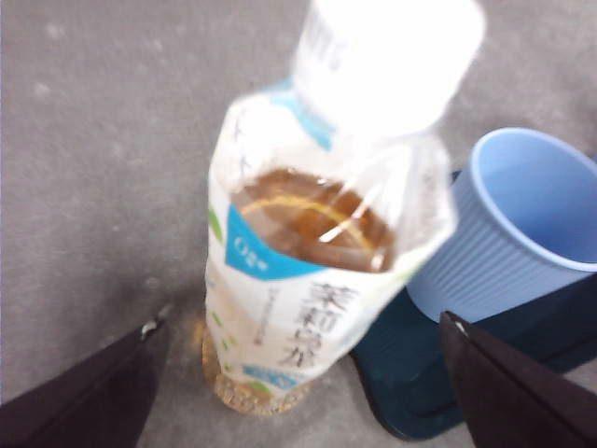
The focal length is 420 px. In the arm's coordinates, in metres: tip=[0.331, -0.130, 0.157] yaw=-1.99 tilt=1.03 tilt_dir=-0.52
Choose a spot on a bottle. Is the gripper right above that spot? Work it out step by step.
Bottle: at (316, 253)
Going straight down, the gripper lands at: (308, 326)
Error right in the image ~ -0.005 m
Error up in the image ~ -0.002 m
Image right, in the arm's axes = (cos(yaw), sin(yaw)) = (cos(-1.99), sin(-1.99)) = (-0.407, -0.913)
Image up, in the arm's axes = (-sin(yaw), cos(yaw)) = (0.913, -0.407)
Move = error right * image right + error up * image up = -0.005 * (-0.407, -0.913) + (-0.002) * (0.913, -0.407) = (0.000, 0.005) m
Goal = tip + move = (0.331, -0.130) + (0.000, 0.005) = (0.331, -0.125) m
Distance to move = sqrt(0.000**2 + 0.005**2) = 0.005 m
Lined up (within 0.02 m)? 0.005 < 0.02, so yes
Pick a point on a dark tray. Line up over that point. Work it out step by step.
Dark tray: at (419, 372)
Going straight down, the gripper lands at: (308, 326)
Error right in the image ~ 0.090 m
Error up in the image ~ 0.035 m, after correcting for the viewing angle (in raw pixels, the point is below the landing spot)
Image right, in the arm's axes = (cos(yaw), sin(yaw)) = (cos(-1.99), sin(-1.99)) = (-0.407, -0.913)
Image up, in the arm's axes = (-sin(yaw), cos(yaw)) = (0.913, -0.407)
Move = error right * image right + error up * image up = 0.090 * (-0.407, -0.913) + 0.035 * (0.913, -0.407) = (-0.005, -0.096) m
Goal = tip + move = (0.331, -0.130) + (-0.005, -0.096) = (0.326, -0.226) m
Distance to move = sqrt((-0.005)**2 + (-0.096)**2) = 0.096 m
Lined up before moving (within 0.02 m)? 0.096 >= 0.02, so no
